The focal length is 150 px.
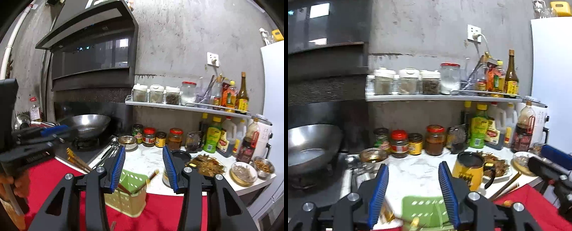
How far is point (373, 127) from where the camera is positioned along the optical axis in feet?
2.156

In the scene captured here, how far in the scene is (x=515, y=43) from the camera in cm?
82.7

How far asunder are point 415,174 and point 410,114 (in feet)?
0.903

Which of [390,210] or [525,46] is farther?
[525,46]

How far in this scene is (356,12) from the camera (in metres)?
0.458

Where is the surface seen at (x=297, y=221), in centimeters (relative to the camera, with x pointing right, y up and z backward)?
(-6.3, -5.0, -3.9)

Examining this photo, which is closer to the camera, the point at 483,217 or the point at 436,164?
the point at 483,217

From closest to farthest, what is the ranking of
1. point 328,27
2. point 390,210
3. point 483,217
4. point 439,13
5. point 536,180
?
point 483,217, point 390,210, point 328,27, point 536,180, point 439,13

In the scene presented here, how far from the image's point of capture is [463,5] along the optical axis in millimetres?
657

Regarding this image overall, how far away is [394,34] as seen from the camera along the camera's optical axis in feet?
1.937

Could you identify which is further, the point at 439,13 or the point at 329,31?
the point at 439,13

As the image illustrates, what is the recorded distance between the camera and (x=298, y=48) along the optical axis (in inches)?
15.93

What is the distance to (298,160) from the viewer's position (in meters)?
0.412

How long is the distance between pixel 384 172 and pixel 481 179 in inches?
15.62

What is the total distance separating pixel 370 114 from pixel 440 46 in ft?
1.469

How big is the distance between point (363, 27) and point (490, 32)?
662mm

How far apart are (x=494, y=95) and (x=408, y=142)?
0.472 m

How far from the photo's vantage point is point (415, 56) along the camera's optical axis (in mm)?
647

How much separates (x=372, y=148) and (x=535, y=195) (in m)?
0.683

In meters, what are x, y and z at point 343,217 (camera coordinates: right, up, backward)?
(-0.040, -0.048, -0.052)

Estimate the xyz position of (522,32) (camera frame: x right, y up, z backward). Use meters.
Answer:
(0.664, 0.597, -0.830)

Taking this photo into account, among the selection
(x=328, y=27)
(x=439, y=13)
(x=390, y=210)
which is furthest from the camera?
(x=439, y=13)

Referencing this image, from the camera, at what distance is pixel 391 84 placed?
555mm
